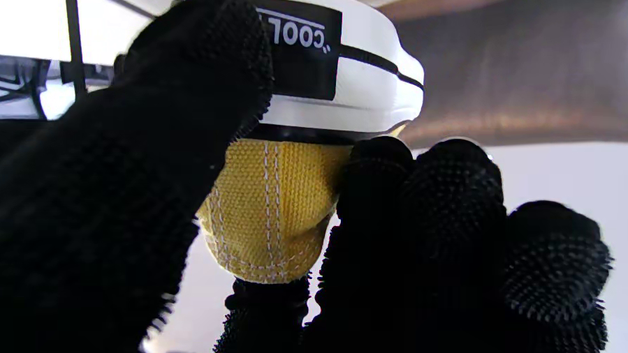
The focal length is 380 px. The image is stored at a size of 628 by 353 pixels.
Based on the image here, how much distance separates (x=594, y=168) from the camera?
0.397 m

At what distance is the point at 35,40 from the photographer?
0.695 m

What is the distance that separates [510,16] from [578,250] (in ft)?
1.525

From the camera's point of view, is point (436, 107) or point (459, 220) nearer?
point (459, 220)

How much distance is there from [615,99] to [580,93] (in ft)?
0.110

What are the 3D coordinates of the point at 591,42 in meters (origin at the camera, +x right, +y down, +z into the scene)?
(0.298, -0.143, 0.388)

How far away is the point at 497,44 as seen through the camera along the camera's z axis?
461mm

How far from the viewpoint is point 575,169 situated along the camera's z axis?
1.345ft

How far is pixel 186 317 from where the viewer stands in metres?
0.898

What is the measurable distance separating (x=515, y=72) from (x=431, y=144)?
0.468 feet

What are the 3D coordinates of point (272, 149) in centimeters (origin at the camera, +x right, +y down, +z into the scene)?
(-1.1, -0.7, 10.5)

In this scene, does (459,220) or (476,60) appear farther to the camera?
(476,60)

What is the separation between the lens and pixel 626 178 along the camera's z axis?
0.376m

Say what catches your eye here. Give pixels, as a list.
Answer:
- yellow canvas (272, 206)

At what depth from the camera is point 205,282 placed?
838 millimetres

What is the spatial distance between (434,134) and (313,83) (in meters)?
0.464

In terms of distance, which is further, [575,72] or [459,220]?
[575,72]

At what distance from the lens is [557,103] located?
416 millimetres
